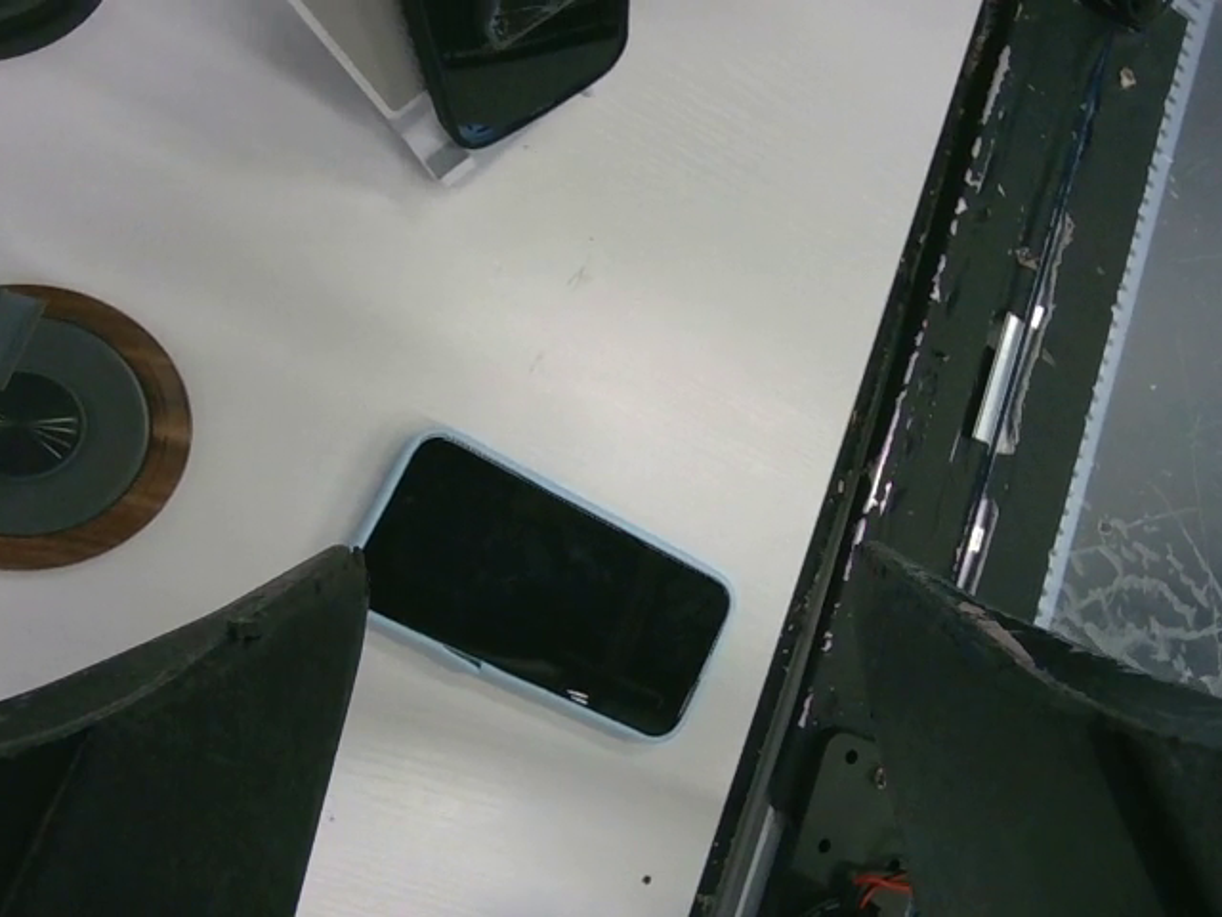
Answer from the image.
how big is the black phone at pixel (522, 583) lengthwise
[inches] 5.8 inches.
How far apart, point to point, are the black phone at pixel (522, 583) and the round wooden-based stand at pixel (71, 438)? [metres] 0.159 metres.
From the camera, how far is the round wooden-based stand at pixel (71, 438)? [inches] 10.5 inches.
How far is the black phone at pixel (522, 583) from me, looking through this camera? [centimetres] 31.7 centimetres.
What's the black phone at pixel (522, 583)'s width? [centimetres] 7.5 centimetres.
